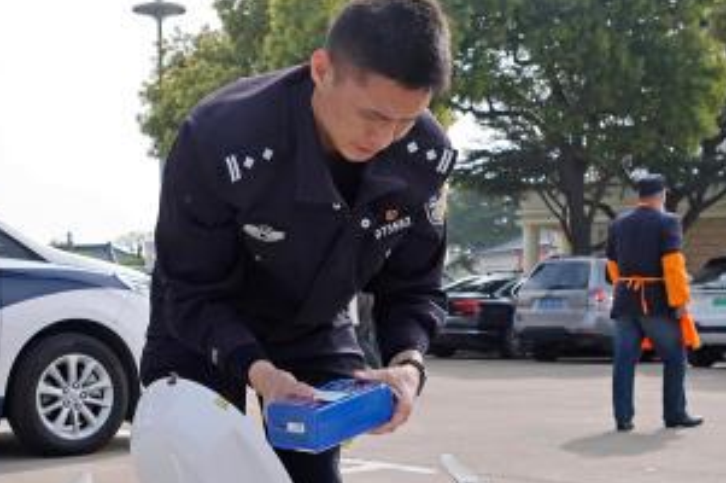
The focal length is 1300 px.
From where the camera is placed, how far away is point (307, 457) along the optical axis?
8.53 feet

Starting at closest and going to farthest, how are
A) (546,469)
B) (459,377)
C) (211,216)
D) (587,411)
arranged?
(211,216), (546,469), (587,411), (459,377)

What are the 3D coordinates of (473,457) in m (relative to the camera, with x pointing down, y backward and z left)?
(1.17, -6.99, -0.60)

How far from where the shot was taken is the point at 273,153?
2.32 meters

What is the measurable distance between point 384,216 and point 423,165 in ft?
0.42

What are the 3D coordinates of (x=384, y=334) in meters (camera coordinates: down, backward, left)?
(0.20, -2.72, -0.04)

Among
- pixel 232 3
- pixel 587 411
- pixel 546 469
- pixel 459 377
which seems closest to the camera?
pixel 546 469

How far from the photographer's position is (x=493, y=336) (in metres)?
18.2

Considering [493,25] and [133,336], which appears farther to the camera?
[493,25]

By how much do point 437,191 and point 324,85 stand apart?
409 mm

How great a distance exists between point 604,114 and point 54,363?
2059 cm

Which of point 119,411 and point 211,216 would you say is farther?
point 119,411

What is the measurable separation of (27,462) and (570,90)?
20792 mm

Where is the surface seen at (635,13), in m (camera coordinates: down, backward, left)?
(-4.25, -25.15, -5.11)

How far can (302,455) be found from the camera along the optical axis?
8.46 ft

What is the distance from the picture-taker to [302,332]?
2.59 m

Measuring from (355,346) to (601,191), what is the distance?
2853 cm

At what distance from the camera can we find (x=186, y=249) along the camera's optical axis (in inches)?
94.7

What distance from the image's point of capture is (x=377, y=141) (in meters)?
2.28

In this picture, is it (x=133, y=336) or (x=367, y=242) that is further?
(x=133, y=336)

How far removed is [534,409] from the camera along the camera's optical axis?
32.5 ft

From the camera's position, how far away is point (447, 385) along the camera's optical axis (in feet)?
41.3

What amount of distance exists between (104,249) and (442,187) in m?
24.7
